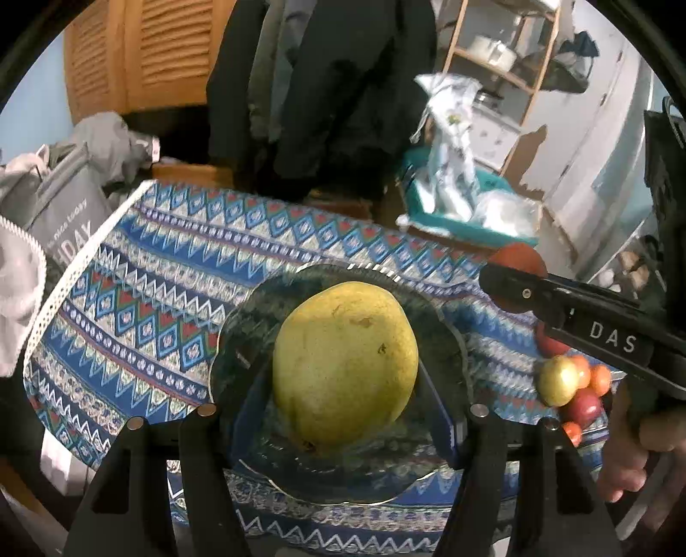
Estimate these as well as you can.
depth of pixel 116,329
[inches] 9.0
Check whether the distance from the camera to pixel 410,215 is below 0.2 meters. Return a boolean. False
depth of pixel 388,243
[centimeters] 36.7
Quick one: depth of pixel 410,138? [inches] 17.3
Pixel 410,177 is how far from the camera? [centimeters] 52.8
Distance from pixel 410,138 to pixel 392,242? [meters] 0.245
